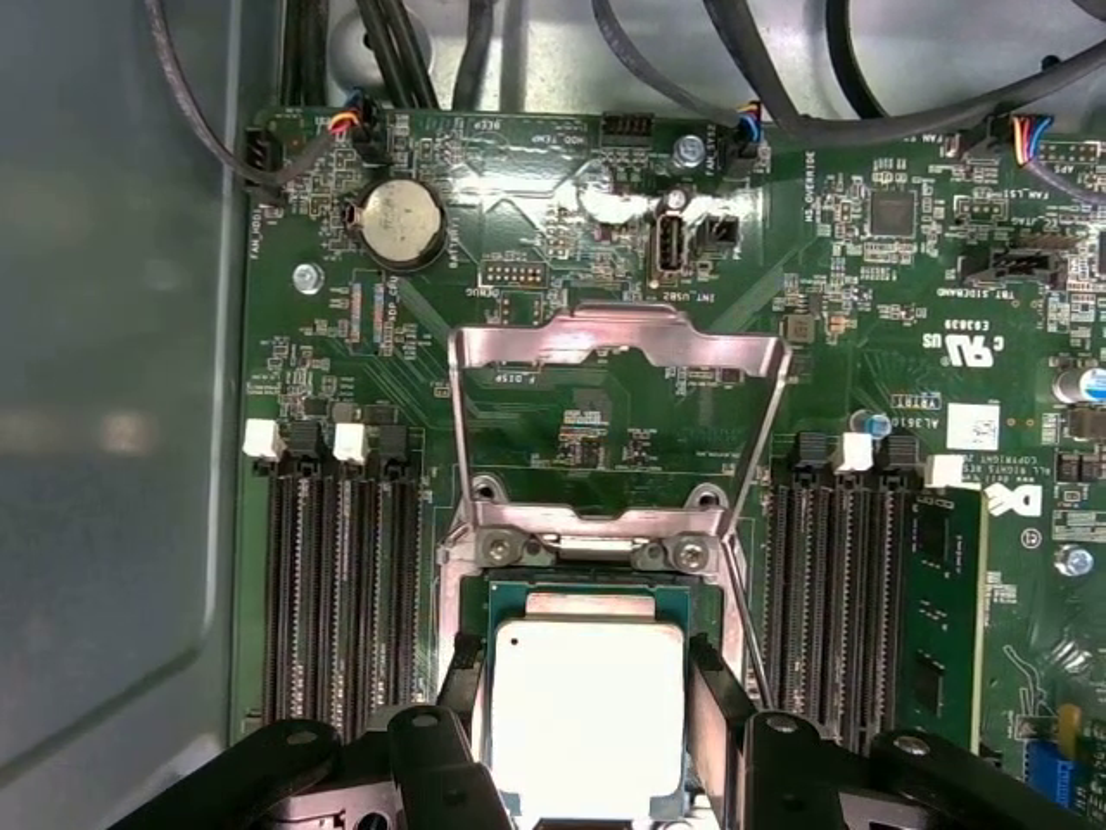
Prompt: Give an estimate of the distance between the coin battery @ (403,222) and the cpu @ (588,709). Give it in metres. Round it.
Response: Around 0.12 meters.

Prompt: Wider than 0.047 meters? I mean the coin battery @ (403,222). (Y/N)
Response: N.

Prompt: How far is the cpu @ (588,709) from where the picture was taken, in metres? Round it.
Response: Around 0.15 meters.

